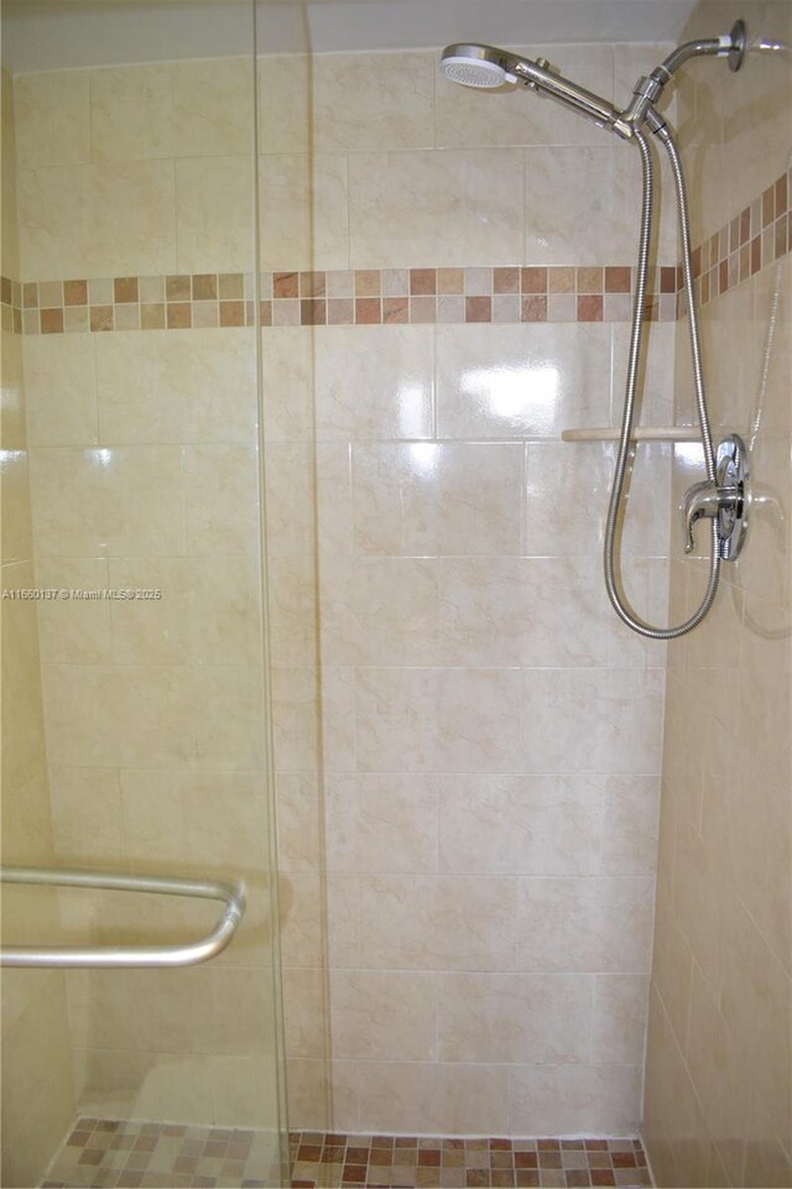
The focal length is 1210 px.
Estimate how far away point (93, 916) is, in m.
1.551
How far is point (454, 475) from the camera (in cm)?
224.4
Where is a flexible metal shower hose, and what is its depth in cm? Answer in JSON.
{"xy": [630, 395], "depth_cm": 204.3}
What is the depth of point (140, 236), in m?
1.567
